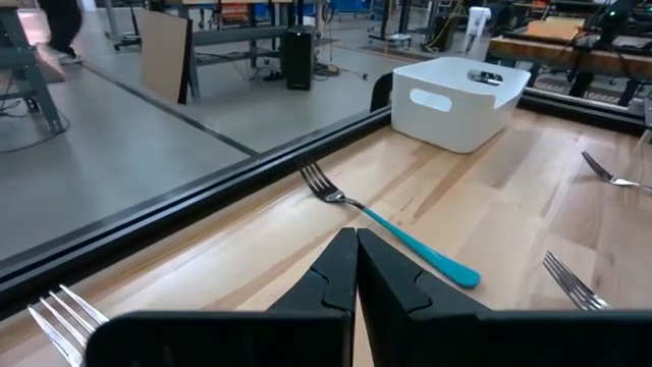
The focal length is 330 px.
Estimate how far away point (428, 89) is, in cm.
41.4
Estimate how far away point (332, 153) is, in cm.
40.8
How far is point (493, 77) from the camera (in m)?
0.538
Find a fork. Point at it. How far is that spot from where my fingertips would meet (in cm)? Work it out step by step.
Where the fingertips would meet: pixel (358, 244), depth: about 11.0 cm
Fork: pixel (465, 276), depth: about 24.5 cm
Forward = object depth - fingertip depth = 24.5 - 11.0 = 13.5 cm
Right of the fingertips: about 9.2 cm
Down from the fingertips: about 4.8 cm
Distance = sqrt(forward^2 + right^2 + down^2) = sqrt(13.5^2 + 9.2^2 + 4.8^2) = 17.0 cm
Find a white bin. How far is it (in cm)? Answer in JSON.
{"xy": [451, 110], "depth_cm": 40.6}
